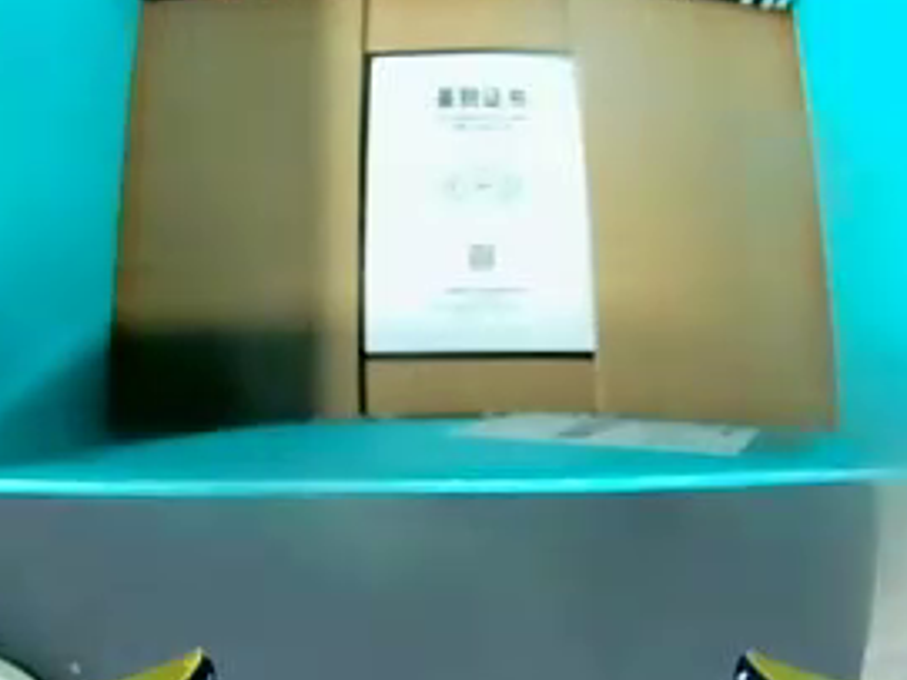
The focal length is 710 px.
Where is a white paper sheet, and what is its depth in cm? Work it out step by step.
Pixel: (480, 199)
Edges: (366, 204), (587, 204)
Span in pixels = 587 − 366 = 221 px
Real span ≈ 11.3 cm
Depth = focal length × real span / span in pixels = 710 × 11.3 / 221 = 36.3 cm
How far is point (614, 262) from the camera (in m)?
0.35
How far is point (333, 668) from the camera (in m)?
0.35
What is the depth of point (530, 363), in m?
0.35
